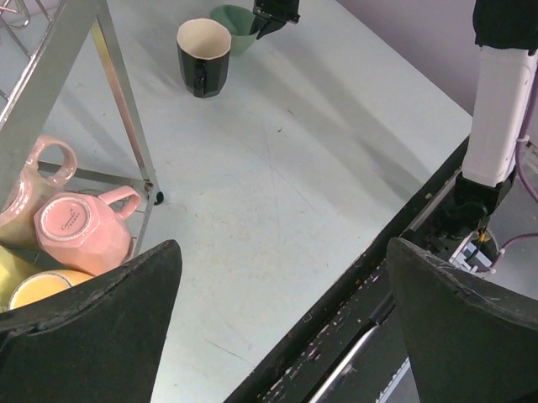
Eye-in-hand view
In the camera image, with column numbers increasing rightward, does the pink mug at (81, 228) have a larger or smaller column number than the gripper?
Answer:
smaller
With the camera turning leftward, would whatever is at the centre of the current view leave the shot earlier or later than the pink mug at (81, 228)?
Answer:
earlier
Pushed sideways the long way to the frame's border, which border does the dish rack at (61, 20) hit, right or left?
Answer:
right
